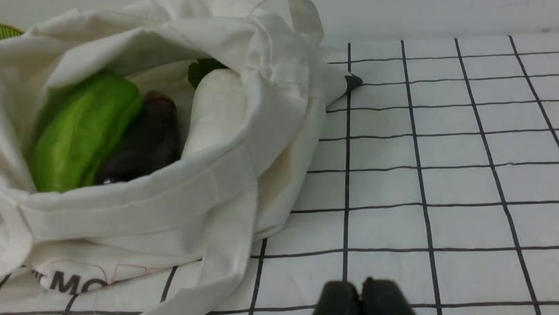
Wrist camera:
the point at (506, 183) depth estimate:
0.386m
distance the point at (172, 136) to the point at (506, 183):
0.221m
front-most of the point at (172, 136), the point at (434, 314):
The point at (434, 314)
